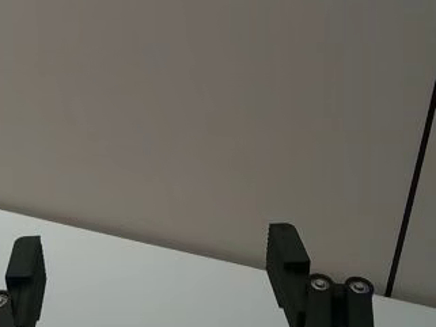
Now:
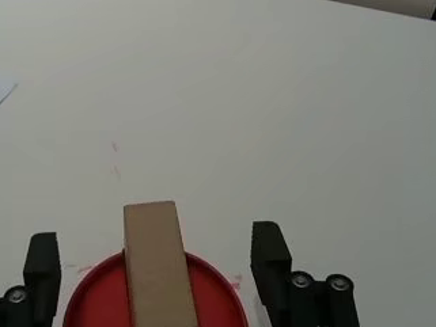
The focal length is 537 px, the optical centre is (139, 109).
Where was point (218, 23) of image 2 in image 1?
[224, 300]
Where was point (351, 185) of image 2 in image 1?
out of view
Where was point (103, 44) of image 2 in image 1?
[136, 320]
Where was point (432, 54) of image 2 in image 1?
out of view
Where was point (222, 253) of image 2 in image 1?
out of view
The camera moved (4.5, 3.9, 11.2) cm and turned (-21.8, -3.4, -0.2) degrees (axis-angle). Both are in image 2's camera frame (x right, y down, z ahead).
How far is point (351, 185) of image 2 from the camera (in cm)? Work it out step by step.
In image 1: out of view, so can't triangulate
Depth by eye ≈ 24.8 cm
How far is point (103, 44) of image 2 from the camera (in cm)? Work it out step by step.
In image 1: (136, 320)
Lens distortion: small
Corrected for the turn = (136, 320) rotated by (21.8, 3.4, 0.2) degrees = (167, 106)
Parallax in x = 167 - 103 = 64 px
Pixels from centre = 167 - 139 = 28 px
Depth = (focal length * move right - pixels from centre * move ahead) / parallax = (537 * 4.5 - 28 * 11.2) / 64 = (2416.5 - 313.6) / 64 = 2102.9 / 64 = 32.9 cm
